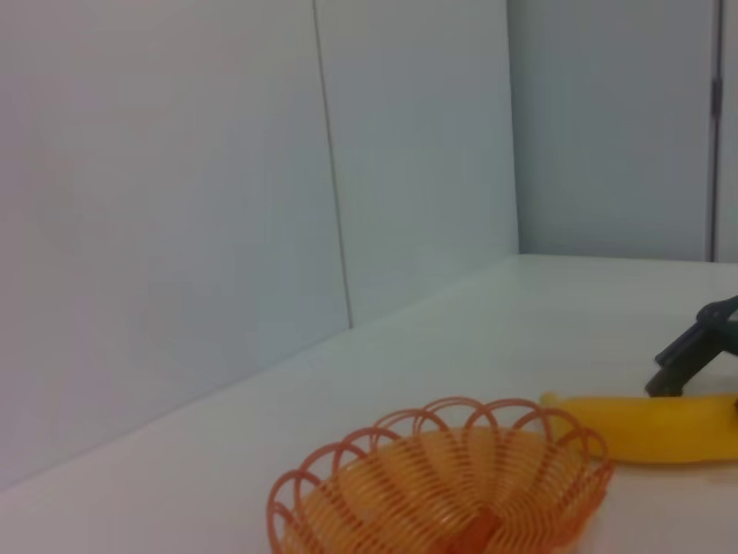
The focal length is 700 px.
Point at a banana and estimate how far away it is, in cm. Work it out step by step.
Position in the image: (683, 429)
Edges: (639, 398), (639, 463)
Size in pixels = 463 - 398 = 65 px
Actual size ≈ 3.8 cm
Distance from the camera = focal length · actual size / size in pixels = 700 · 3.8 / 65 = 40.9 cm
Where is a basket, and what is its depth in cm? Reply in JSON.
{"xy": [413, 484], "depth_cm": 35.2}
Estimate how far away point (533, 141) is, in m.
0.91
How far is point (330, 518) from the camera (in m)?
0.32
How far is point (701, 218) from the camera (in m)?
0.83
